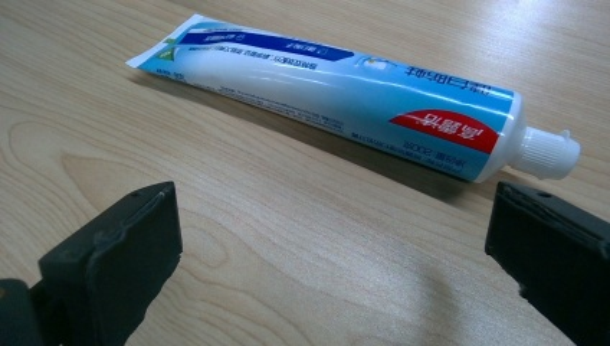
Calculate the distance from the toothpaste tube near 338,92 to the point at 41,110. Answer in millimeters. 164
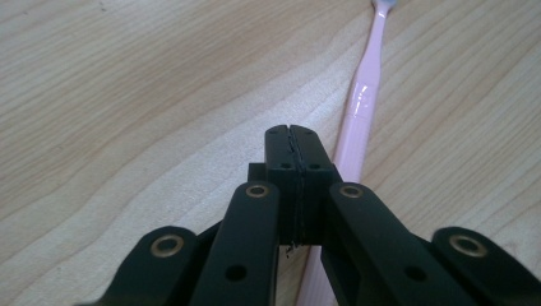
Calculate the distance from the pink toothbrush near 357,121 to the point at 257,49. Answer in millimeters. 62
